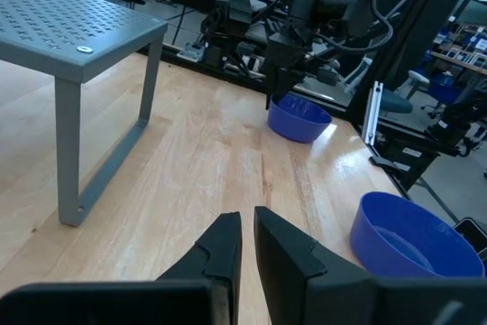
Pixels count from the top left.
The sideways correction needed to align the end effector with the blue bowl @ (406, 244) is 0.222 m right.
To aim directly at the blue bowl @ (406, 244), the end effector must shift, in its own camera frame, down.
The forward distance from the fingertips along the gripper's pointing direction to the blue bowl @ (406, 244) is 0.206 m.
